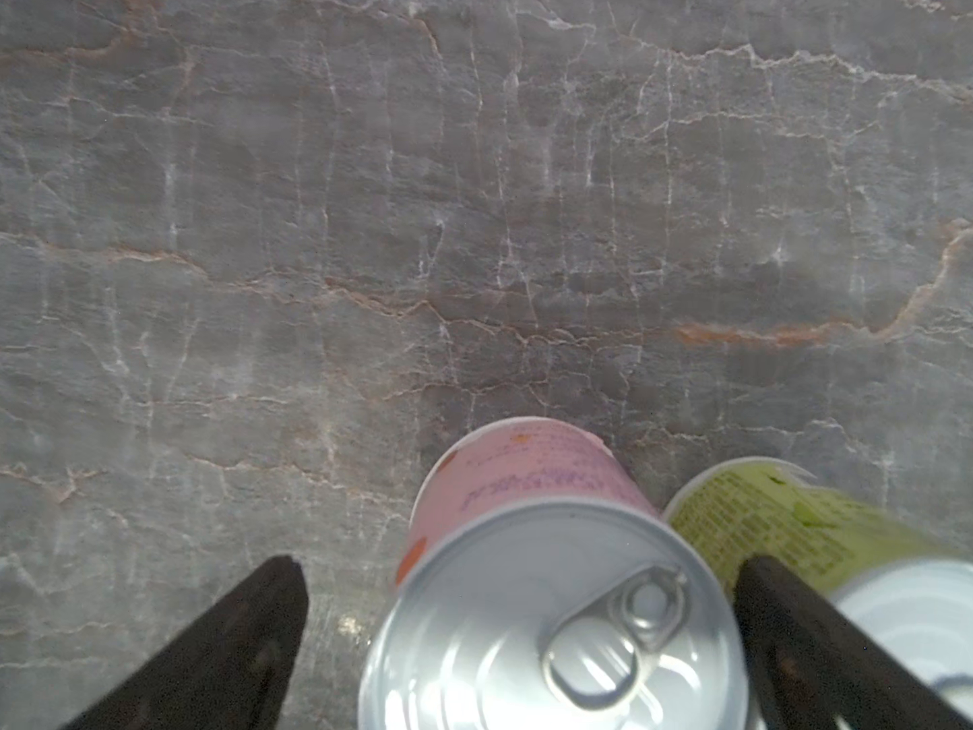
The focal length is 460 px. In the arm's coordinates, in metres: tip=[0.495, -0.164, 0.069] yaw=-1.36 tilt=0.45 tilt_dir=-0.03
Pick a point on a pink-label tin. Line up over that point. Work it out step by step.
Pink-label tin: pixel (525, 476)
Going straight down, the gripper lands at: (513, 579)
Offset right in the image ≈ 0.003 m
Offset up in the image ≈ 0.020 m
Image right, in the arm's axes = (cos(yaw), sin(yaw)) = (cos(-1.36), sin(-1.36)) = (0.209, -0.978)
Image up, in the arm's axes = (-sin(yaw), cos(yaw)) = (0.978, 0.209)
Move = offset right × image right + offset up × image up = 0.003 × (0.209, -0.978) + 0.020 × (0.978, 0.209) = (0.020, 0.001) m
Target = tip + move = (0.495, -0.164) + (0.020, 0.001) = (0.515, -0.163) m
Distance to move = √(0.020² + 0.001²) = 0.02002 m
Lined up before moving (within 0.02 m)? 0.02002 ≥ 0.02, so no
